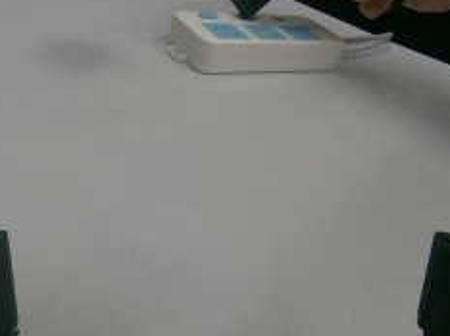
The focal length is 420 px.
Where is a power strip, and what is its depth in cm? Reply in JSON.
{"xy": [222, 43], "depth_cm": 33.9}
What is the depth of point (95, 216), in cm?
21.3
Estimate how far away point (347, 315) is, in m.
0.20
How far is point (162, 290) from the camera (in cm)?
18.8
